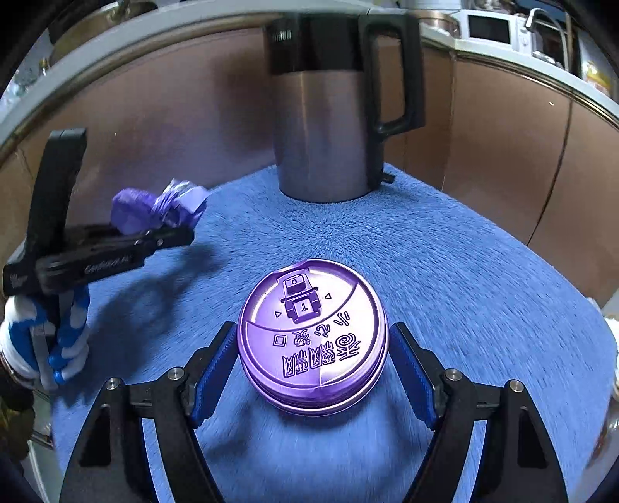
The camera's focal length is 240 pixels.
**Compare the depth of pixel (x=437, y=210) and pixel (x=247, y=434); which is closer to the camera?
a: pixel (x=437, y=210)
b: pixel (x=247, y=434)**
b

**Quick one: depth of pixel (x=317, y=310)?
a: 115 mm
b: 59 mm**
a

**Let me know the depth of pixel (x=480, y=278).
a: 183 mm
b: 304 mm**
a

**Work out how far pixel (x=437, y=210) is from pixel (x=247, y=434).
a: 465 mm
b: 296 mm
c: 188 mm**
b

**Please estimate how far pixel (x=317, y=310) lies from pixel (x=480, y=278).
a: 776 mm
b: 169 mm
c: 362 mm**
b

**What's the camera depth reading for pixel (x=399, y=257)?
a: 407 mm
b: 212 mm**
b

